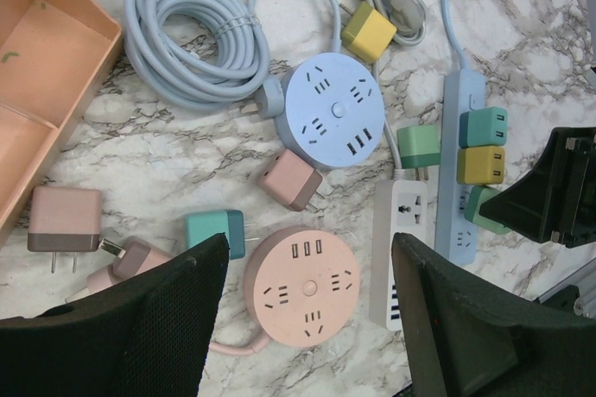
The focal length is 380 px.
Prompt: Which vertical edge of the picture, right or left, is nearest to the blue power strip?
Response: right

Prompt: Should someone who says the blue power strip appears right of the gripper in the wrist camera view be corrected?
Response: no

